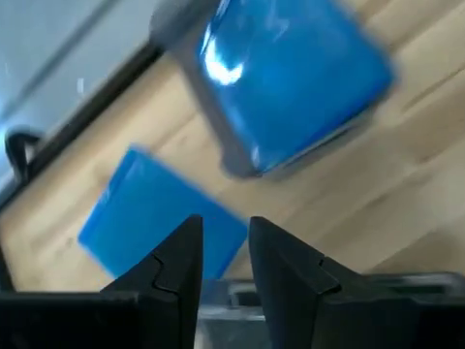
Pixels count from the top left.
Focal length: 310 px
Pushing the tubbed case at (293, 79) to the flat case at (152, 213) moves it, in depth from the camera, farther
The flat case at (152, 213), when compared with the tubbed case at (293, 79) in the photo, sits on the left.
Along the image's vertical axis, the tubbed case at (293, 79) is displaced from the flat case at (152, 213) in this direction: up.
